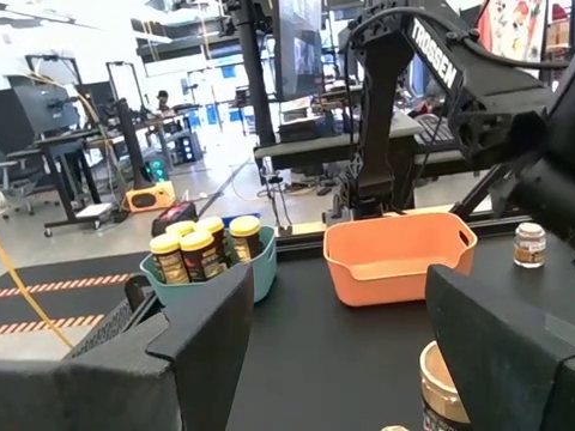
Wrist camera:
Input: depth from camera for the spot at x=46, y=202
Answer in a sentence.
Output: In camera coordinates, the spot at x=46, y=202 has a depth of 4.89 m.
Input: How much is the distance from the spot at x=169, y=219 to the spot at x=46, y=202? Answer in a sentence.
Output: The real-world distance between the spot at x=169, y=219 and the spot at x=46, y=202 is approximately 3.06 m.
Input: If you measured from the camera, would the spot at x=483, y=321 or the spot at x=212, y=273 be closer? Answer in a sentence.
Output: Between the spot at x=483, y=321 and the spot at x=212, y=273, the lens is nearest to the spot at x=483, y=321.
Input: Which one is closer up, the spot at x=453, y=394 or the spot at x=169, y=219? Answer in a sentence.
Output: Between the spot at x=453, y=394 and the spot at x=169, y=219, the lens is nearest to the spot at x=453, y=394.
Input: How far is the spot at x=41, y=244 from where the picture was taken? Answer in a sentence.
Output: From the viewpoint of this photo, the spot at x=41, y=244 is 3.87 m away.
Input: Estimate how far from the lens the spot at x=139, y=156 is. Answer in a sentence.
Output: From the look of it, the spot at x=139, y=156 is 4.08 m from the camera.
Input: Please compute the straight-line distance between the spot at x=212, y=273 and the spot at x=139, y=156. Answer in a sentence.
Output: The direct distance between the spot at x=212, y=273 and the spot at x=139, y=156 works out to 3.81 m.
